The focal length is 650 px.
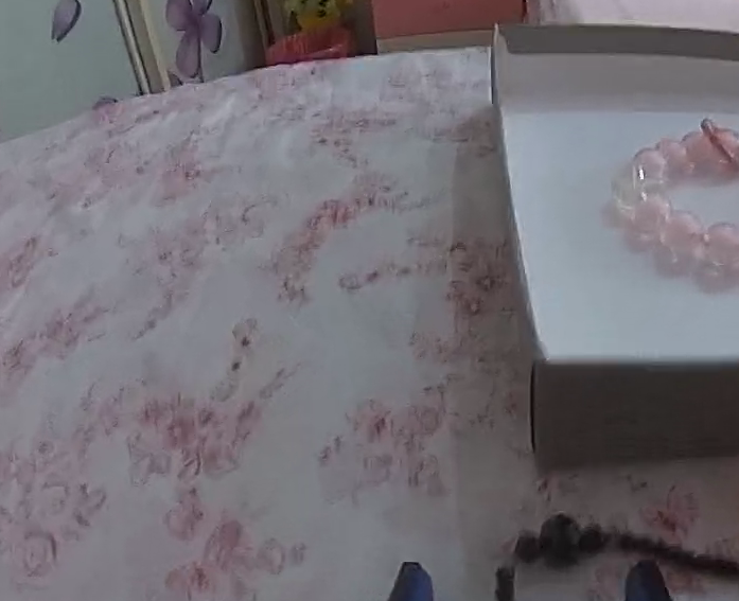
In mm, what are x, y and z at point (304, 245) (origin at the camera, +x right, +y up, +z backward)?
(-22, 19, -222)

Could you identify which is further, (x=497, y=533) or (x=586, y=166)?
(x=586, y=166)

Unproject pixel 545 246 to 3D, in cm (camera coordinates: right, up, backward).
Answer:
(5.3, 1.7, -19.6)

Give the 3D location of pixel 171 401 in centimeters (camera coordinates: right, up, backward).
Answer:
(-5.7, -2.6, -17.9)

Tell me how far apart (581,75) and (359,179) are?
0.112m

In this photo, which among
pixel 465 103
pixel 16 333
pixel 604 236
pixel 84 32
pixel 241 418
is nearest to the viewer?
pixel 241 418

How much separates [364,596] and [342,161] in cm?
18.1

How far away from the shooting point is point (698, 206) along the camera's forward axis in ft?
0.651

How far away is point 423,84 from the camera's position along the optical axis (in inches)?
12.42

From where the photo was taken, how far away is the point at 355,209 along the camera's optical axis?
23.3cm

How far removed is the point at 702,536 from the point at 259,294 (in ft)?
0.481

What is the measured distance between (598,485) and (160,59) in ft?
5.099

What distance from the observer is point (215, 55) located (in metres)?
1.786

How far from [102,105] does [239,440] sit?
132.0cm

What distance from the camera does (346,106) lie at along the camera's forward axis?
0.309m

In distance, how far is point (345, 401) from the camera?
16.5cm

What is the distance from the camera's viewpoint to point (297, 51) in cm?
187.4

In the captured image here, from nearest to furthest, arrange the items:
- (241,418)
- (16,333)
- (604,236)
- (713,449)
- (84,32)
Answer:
1. (713,449)
2. (241,418)
3. (604,236)
4. (16,333)
5. (84,32)

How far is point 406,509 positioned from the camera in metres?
0.138

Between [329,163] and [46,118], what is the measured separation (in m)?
1.063

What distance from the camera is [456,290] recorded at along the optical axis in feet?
0.623

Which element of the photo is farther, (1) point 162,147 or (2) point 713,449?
(1) point 162,147

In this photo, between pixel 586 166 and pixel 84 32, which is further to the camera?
pixel 84 32
